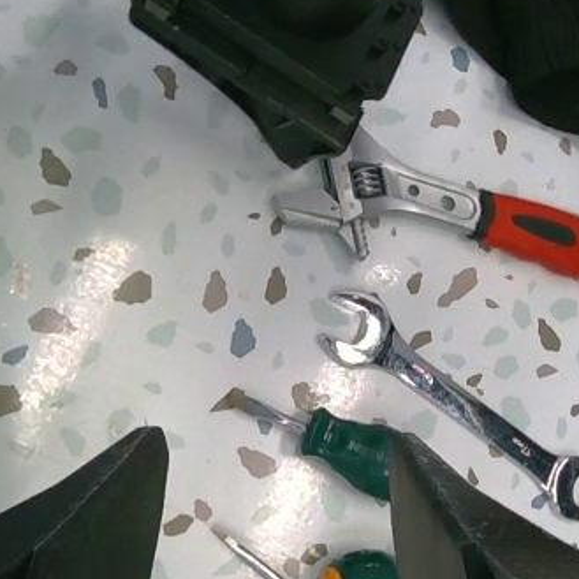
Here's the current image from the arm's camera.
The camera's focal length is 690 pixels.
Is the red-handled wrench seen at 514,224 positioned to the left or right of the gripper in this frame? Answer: The red-handled wrench seen at 514,224? right.
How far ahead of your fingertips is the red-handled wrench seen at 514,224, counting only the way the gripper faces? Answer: 212 millimetres more.
